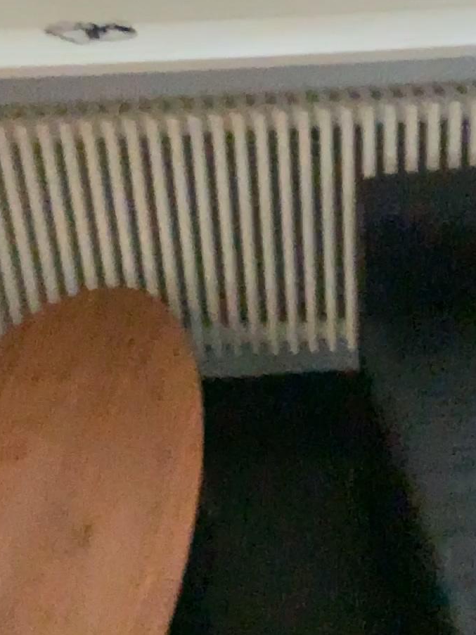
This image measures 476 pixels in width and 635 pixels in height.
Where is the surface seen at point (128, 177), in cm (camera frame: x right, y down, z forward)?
(-24, -31, 254)

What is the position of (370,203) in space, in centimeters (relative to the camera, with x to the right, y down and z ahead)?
(26, -22, 222)

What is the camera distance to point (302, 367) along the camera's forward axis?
276 cm

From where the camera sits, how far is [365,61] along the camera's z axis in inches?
89.4

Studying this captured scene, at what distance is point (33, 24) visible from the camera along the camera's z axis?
2545mm

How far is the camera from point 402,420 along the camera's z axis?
78.5 inches

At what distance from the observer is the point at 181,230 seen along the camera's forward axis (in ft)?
8.55

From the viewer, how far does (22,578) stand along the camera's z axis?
1.68m

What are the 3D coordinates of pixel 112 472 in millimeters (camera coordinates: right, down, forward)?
(-209, 260, 1895)

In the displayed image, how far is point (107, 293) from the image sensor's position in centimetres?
251

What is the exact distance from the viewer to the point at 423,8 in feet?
8.13

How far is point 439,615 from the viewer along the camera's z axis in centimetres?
188
